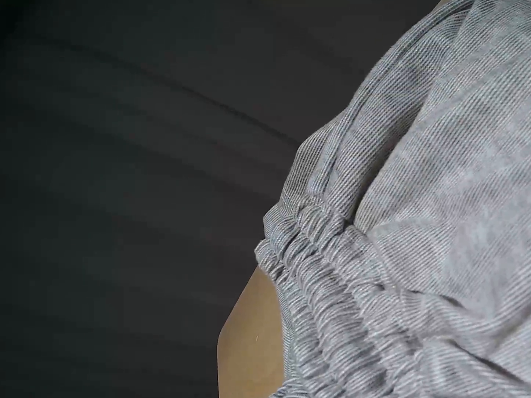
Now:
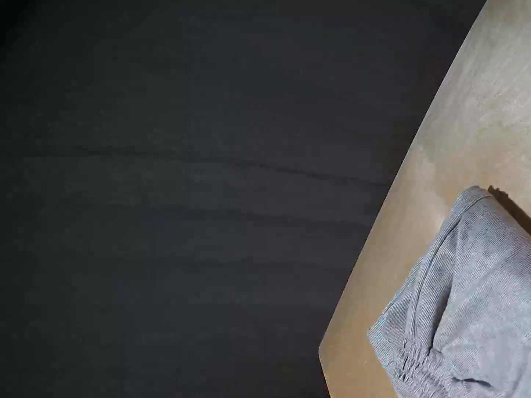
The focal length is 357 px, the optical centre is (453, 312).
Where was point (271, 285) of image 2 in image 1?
[188, 268]
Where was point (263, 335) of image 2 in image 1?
[166, 333]
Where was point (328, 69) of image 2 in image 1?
[329, 3]
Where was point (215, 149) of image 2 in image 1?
[165, 65]
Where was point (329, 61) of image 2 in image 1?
out of view
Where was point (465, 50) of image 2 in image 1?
out of view
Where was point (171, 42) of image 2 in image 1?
out of view
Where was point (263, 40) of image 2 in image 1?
out of view
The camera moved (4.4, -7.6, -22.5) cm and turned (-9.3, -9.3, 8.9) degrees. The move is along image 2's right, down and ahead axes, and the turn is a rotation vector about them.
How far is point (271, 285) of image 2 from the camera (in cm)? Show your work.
In image 1: (188, 268)
Lens distortion: too large to triangulate
Depth ≈ 118.0 cm
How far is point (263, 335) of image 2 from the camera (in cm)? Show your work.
In image 1: (166, 333)
Lens distortion: too large to triangulate
Depth ≈ 137.2 cm
